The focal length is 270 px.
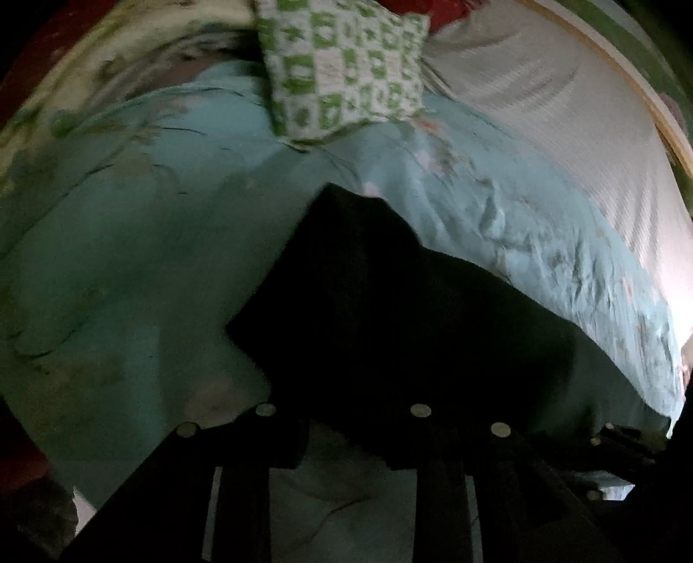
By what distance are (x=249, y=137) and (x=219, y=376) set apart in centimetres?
20.8

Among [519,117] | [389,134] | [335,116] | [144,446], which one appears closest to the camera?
[144,446]

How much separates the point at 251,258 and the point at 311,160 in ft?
0.393

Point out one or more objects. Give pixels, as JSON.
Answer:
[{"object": "black pants", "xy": [390, 312]}]

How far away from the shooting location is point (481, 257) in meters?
0.234

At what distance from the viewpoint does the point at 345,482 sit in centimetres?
11.2

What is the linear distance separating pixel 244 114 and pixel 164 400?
0.248 m

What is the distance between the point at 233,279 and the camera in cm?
14.9

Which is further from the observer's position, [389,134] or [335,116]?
[389,134]

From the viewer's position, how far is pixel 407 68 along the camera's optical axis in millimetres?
295

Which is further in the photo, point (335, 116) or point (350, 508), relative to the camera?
point (335, 116)

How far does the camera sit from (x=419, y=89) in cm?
34.5

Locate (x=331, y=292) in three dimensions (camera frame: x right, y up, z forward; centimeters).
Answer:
(-0.5, 0.0, 12.9)

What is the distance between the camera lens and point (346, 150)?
244mm

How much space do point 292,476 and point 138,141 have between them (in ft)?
0.693

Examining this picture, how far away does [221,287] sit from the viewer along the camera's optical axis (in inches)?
5.70

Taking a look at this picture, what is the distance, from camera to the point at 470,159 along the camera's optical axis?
0.349 meters

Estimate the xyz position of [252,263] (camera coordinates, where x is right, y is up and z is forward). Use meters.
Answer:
(-0.055, 0.018, 0.157)
